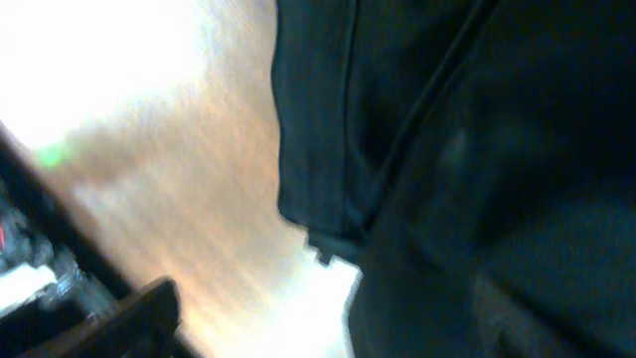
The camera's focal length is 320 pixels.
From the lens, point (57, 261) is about 352 mm away.
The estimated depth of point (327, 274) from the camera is 249 mm.
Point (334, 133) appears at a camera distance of 186 mm.
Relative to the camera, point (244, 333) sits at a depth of 310 mm.
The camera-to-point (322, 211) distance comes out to 209 mm.
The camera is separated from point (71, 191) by 327 mm.
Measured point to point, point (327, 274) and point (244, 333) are 124 mm apart.
